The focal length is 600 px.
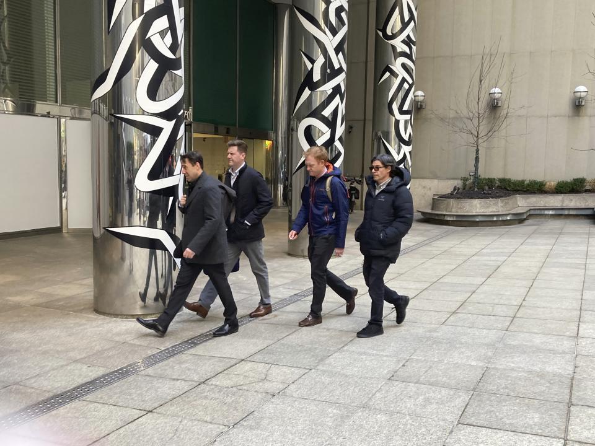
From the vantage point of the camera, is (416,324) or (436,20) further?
(436,20)

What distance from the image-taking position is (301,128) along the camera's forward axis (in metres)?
11.1

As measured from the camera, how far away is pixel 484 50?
69.5ft

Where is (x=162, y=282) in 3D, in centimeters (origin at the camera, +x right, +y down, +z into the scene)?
(-152, 67, 680)

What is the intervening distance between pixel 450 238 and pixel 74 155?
9356 millimetres

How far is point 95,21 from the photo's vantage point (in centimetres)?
650

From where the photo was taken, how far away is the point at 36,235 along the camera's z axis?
13.8 meters

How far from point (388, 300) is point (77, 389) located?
3.15 meters

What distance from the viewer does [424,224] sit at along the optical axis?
726 inches

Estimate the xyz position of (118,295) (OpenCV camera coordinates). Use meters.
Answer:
(-1.96, 0.80, 6.63)

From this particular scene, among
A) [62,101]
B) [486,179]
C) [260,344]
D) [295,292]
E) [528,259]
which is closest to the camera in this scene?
[260,344]

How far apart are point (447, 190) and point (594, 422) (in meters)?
18.4

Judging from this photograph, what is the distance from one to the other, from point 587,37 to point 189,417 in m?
20.4

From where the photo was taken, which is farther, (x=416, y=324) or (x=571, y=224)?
(x=571, y=224)

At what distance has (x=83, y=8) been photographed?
1455 cm

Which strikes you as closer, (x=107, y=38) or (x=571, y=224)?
(x=107, y=38)

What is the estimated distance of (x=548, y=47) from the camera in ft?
67.2

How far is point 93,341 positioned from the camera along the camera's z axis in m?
5.78

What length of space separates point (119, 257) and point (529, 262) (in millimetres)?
7228

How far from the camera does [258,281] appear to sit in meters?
6.88

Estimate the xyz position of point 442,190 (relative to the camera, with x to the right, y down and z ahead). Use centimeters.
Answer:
(523, -117, 2175)

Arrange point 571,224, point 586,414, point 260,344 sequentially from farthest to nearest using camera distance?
1. point 571,224
2. point 260,344
3. point 586,414

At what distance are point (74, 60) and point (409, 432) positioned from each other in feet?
43.9
